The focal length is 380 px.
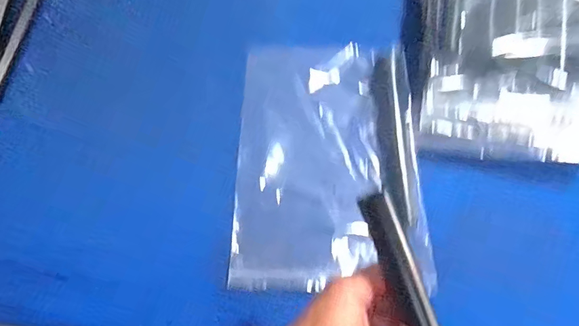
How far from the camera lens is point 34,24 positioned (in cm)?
55.7

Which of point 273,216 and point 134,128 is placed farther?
point 134,128

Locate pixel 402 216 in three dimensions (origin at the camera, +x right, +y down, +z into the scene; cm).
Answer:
(13.0, 6.2, 44.1)

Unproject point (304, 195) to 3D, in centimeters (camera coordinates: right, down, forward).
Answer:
(1.8, 3.8, 44.8)

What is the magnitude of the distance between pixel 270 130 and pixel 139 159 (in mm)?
282

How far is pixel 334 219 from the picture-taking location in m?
0.437

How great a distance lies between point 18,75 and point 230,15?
0.327 m

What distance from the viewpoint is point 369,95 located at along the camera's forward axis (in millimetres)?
508

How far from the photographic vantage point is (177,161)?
0.659 meters

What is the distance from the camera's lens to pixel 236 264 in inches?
16.78

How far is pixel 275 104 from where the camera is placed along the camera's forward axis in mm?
502

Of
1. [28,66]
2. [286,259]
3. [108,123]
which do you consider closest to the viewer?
[286,259]

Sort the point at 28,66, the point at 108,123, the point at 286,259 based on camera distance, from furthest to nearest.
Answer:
1. the point at 108,123
2. the point at 28,66
3. the point at 286,259

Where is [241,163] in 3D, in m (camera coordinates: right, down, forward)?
(-0.060, 0.000, 0.470)

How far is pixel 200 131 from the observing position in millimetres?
659

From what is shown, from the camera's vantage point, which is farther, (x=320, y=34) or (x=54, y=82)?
(x=320, y=34)

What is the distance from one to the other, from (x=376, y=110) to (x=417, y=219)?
15.2 cm

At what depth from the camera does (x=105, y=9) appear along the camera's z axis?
59.4cm

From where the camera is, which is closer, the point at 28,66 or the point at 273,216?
the point at 273,216

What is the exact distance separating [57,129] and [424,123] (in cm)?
52.4

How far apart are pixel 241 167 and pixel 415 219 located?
0.214m

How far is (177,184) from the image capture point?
0.662 metres
